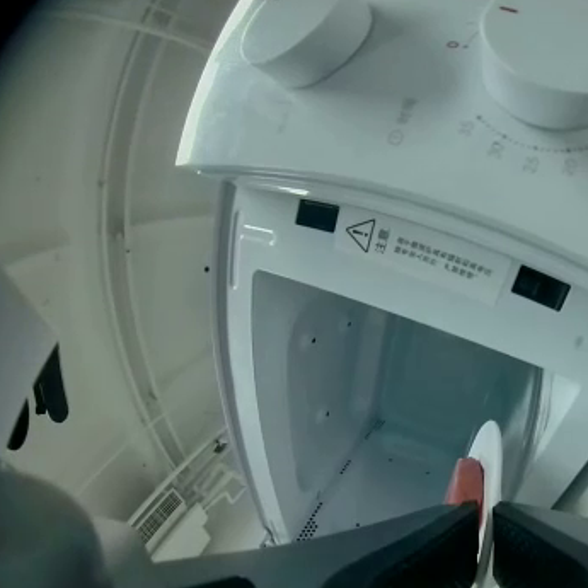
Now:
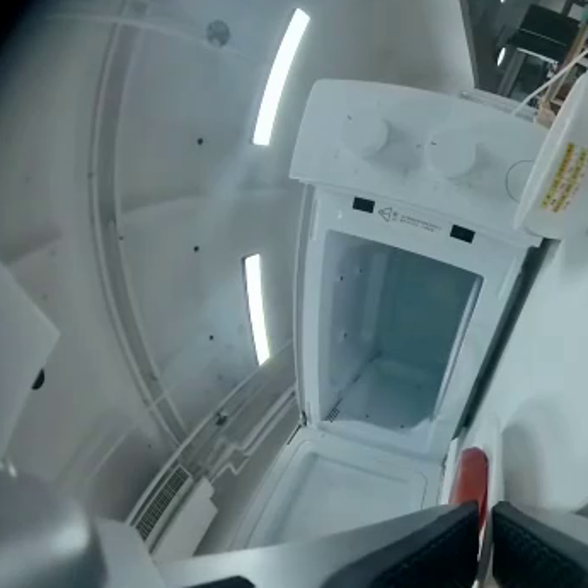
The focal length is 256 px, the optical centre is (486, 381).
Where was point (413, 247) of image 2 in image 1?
[423, 313]
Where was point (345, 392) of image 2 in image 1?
[326, 493]
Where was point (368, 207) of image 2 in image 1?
[327, 220]
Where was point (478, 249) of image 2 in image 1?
[571, 325]
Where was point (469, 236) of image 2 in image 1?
[556, 294]
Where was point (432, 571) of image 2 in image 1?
on the gripper
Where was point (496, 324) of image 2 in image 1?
[583, 462]
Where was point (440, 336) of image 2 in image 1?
[459, 407]
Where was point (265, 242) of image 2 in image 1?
hidden
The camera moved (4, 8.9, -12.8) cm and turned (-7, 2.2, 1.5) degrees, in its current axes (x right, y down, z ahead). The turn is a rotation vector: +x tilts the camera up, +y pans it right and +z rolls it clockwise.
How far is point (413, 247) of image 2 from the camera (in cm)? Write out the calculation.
Same point in image 1: (423, 313)
Lens distortion: too large to triangulate
Depth by eye ≈ 22.8 cm
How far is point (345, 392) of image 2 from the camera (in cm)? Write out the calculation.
Same point in image 1: (326, 493)
Lens distortion: too large to triangulate
Depth by eye ≈ 41.7 cm
